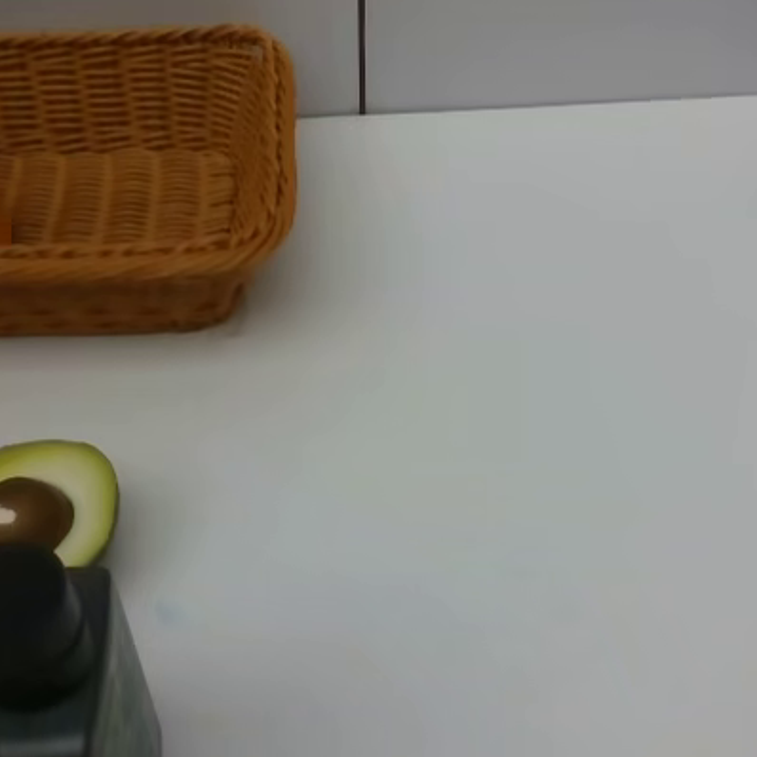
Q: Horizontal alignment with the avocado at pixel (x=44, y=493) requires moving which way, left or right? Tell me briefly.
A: For the avocado at pixel (x=44, y=493), it's left.
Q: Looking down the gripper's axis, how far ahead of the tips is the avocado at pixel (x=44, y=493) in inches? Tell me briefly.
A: I'd say 11.4 inches.
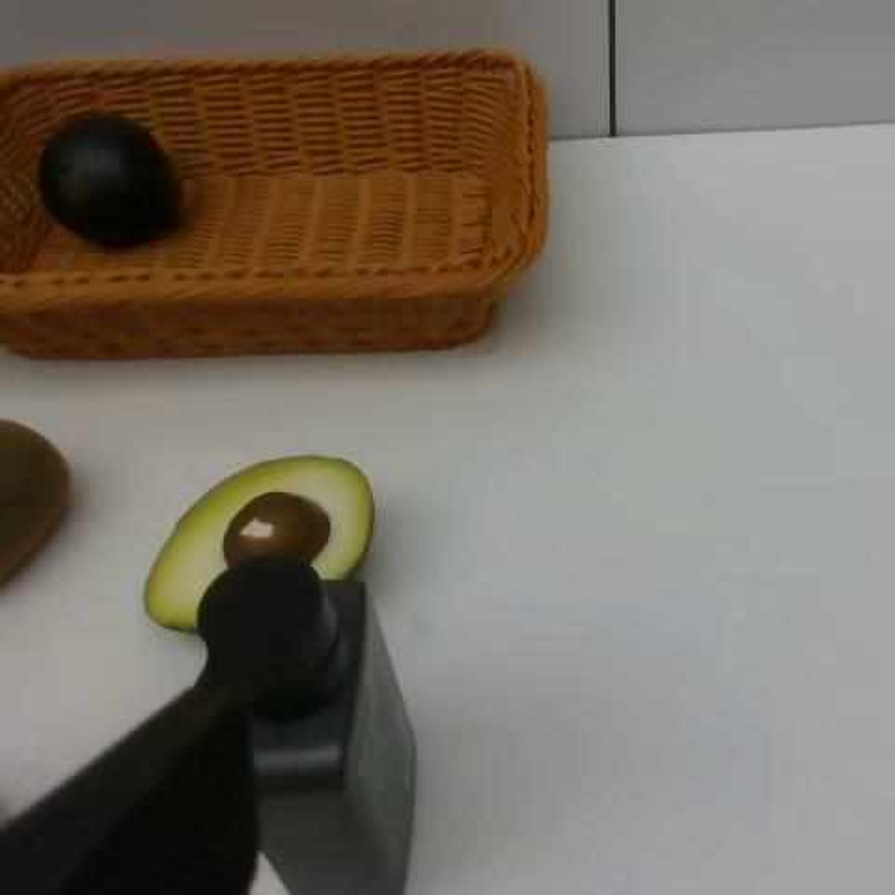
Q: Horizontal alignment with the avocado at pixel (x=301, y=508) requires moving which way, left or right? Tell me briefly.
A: For the avocado at pixel (x=301, y=508), it's left.
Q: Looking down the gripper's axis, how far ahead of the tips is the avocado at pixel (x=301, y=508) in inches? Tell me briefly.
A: I'd say 11.4 inches.
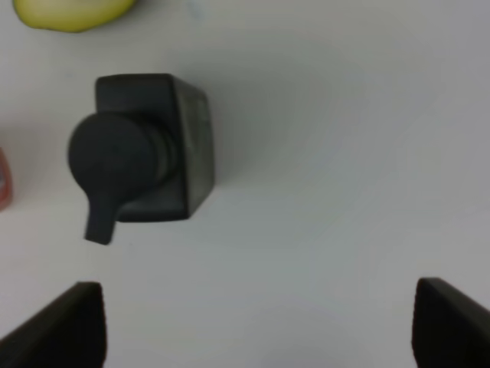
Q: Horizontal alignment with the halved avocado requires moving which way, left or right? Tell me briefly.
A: For the halved avocado, it's left.
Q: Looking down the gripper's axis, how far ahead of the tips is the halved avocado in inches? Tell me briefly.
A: I'd say 7.2 inches.
